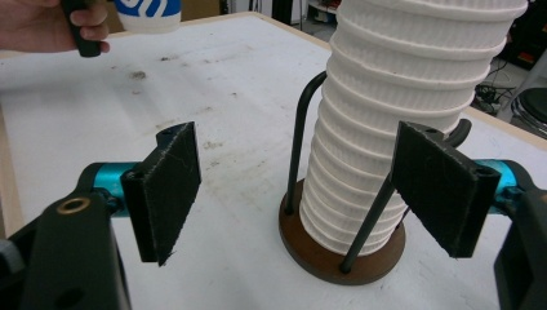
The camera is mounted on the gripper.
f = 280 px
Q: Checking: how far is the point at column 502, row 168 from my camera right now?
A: 3.3in
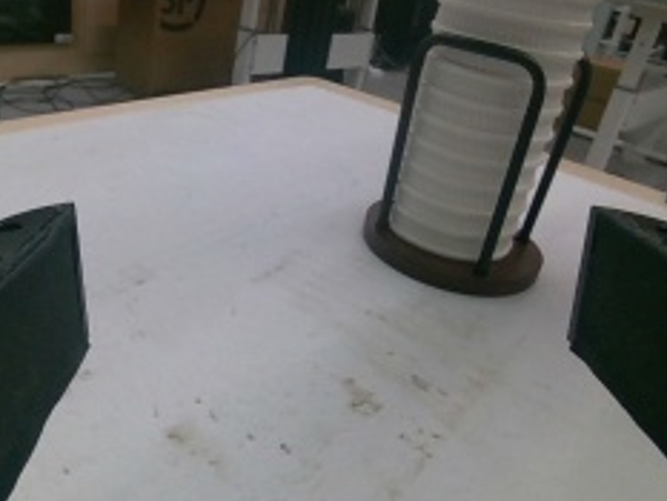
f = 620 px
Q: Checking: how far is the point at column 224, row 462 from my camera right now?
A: 8.4in
